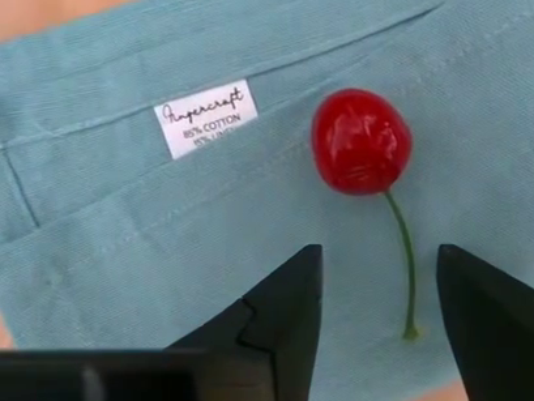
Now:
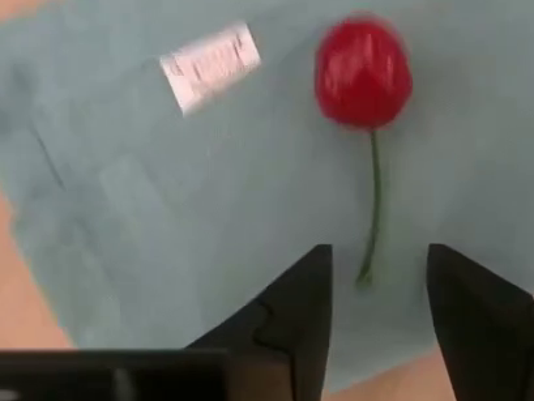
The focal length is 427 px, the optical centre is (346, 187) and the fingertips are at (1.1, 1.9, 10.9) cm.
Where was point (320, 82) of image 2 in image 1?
[317, 147]
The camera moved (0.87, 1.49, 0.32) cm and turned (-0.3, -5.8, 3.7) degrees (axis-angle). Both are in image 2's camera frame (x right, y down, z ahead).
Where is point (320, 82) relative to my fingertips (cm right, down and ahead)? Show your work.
Match in image 1: (317, 147)
Lens distortion: small
With the camera's turn undone = (317, 147) rotated by (0.3, 5.8, -3.7) degrees = (358, 145)
Disparity in y = 145 − 82 = 63 px
Pixels from centre = 145 − 187 = -42 px
Depth = (focal length × move down − pixels from centre × move ahead) ÷ disparity = (427 × 1.49 − (-42) × 0.32) ÷ 63 = (636.23 − (-13.44)) ÷ 63 = 649.67 ÷ 63 = 10.3 cm
Right of the camera = (x − centre x) × depth ÷ focal length = (320 − 346) × 10.3 ÷ 427 = -0.6 cm
Down from the camera = (y − centre y) × depth ÷ focal length = (82 − 187) × 10.3 ÷ 427 = -2.5 cm
From the fingertips = (right, down, depth) − fingertips = (-0.6, -2.5, 10.3) − (1.1, 1.9, 10.9) = (-1.7, -4.4, -0.6) cm
Between the fingers? no
